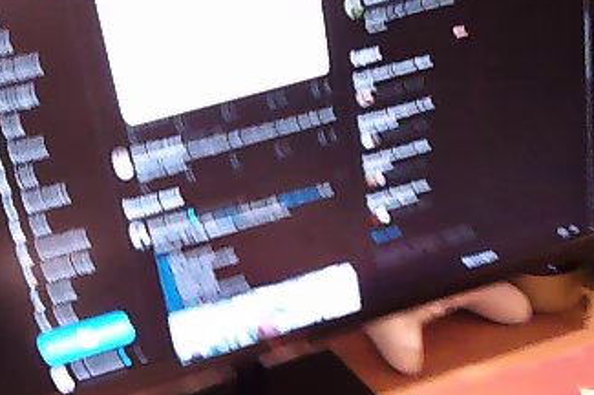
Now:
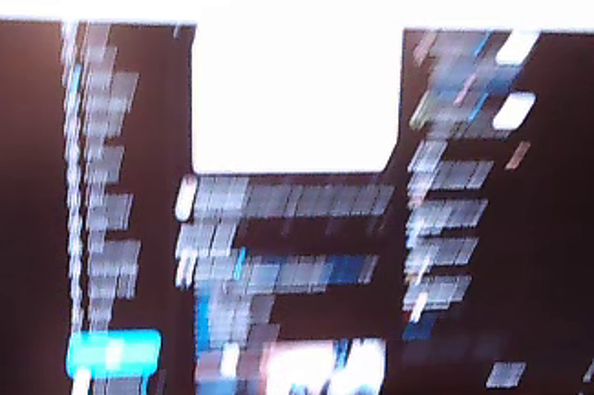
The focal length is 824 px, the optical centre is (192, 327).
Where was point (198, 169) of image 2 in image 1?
[128, 120]
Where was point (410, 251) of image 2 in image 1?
[367, 152]
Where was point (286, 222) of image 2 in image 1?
[233, 154]
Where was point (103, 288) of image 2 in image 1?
[58, 269]
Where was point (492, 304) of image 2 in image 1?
[457, 192]
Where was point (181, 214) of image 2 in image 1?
[122, 173]
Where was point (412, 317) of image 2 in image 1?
[380, 219]
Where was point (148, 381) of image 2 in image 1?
[128, 349]
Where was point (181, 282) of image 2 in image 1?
[139, 243]
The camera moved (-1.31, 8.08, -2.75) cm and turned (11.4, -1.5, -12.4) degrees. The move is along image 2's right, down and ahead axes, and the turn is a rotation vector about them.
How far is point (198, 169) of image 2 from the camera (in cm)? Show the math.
In image 1: (128, 120)
Lens distortion: small
Without the rotation = (128, 120) rotated by (-11.4, 1.5, 12.4) degrees = (178, 281)
Parallax in y = 281 - 169 = 112 px
Pixels from centre = 281 - 327 = -46 px
Depth = (focal length * move down - pixels from centre * move ahead) / parallax = (824 * 8.08 - (-46) * (-2.75)) / 112 = (6657.92 - 126.5) / 112 = 6531.42 / 112 = 58.3 cm
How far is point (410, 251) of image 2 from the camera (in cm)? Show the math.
In image 1: (367, 152)
Lens distortion: small
Without the rotation = (367, 152) rotated by (-11.4, 1.5, 12.4) degrees = (402, 360)
Parallax in y = 360 - 251 = 109 px
Pixels from centre = 360 - 327 = 33 px
Depth = (focal length * move down - pixels from centre * move ahead) / parallax = (824 * 8.08 - 33 * (-2.75)) / 109 = (6657.92 - (-90.75)) / 109 = 6748.67 / 109 = 61.9 cm
